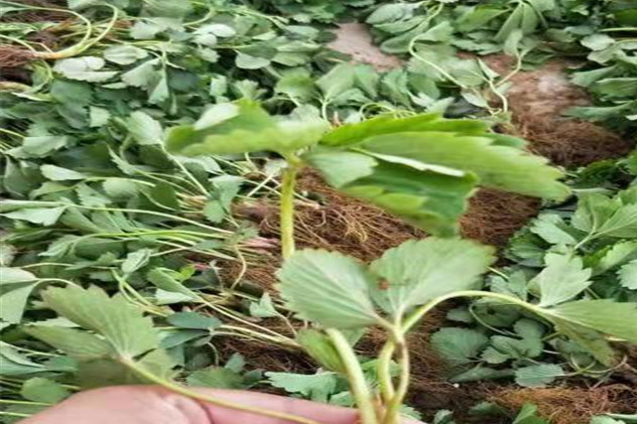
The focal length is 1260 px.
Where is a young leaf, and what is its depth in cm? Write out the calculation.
Pixel: (475, 159)
Opposite edges: (362, 141), (567, 189)
Apparent size = √((567 − 362)² + (189 − 141)²) = 211 px
Actual size ≈ 6.0 cm
Depth = focal length × actual size / apparent size = 1260 × 6.0 / 211 = 35.8 cm
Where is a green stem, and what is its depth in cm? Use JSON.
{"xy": [230, 403], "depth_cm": 38.6}
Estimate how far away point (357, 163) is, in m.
0.355
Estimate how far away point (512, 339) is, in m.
0.569
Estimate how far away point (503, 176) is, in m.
0.366
